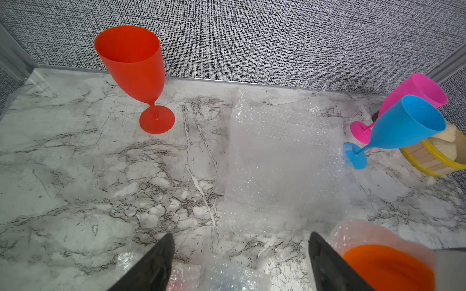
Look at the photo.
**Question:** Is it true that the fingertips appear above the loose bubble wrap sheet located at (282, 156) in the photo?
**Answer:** No.

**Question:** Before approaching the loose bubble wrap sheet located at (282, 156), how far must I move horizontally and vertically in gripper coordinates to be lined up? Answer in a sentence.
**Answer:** The alignment correction needed for the loose bubble wrap sheet located at (282, 156) in the gripper frame is 4.1 inches to the right and 4.1 inches down.

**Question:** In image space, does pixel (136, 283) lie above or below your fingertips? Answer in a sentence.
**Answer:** In the photo, pixel (136, 283) is below the fingertips.

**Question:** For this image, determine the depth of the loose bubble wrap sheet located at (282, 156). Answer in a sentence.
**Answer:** From where the picture was taken, the loose bubble wrap sheet located at (282, 156) is about 15.3 inches away.

